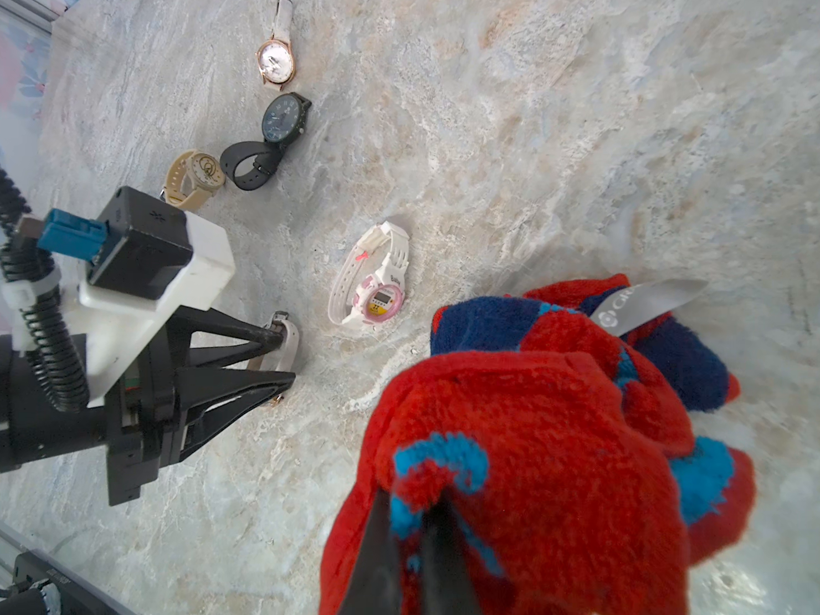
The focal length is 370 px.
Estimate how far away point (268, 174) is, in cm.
30.7
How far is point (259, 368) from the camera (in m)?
0.275
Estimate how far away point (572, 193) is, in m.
0.200
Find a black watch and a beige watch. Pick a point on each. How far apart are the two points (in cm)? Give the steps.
Black watch: at (286, 111), depth ≈ 30.0 cm
Beige watch: at (275, 60), depth ≈ 30.3 cm
Gap in the image plane ≈ 4.1 cm
Depth gap = 30.3 − 30.0 = 0.3 cm
Total distance = √(gap in the image plane² + depth gap²) = √(4.1² + 0.3²) = 4.1 cm
